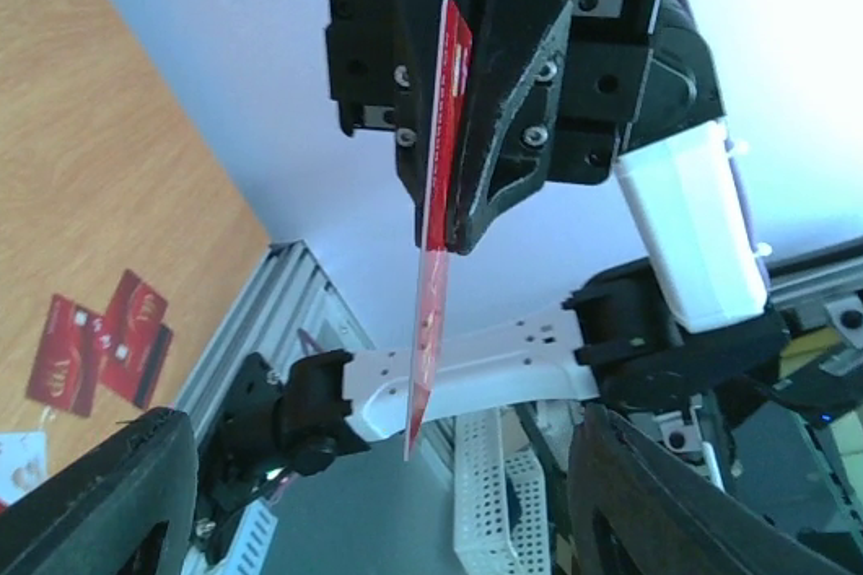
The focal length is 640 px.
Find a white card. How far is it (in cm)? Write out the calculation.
Pixel: (4, 465)
Edges: (0, 434), (0, 499)
Apparent size = 499 - 434 = 65 px
Actual size ≈ 4.0 cm
Distance = focal length × actual size / apparent size = 640 × 4.0 / 65 = 39.4 cm
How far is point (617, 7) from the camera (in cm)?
19.1
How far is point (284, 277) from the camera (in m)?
0.79
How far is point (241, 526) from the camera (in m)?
0.57
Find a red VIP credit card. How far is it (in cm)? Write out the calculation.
Pixel: (65, 370)
Edges: (56, 408), (84, 308)
Apparent size = √((84 - 56)² + (408 - 308)²) = 104 px
Actual size ≈ 8.1 cm
Distance = focal length × actual size / apparent size = 640 × 8.1 / 104 = 49.8 cm
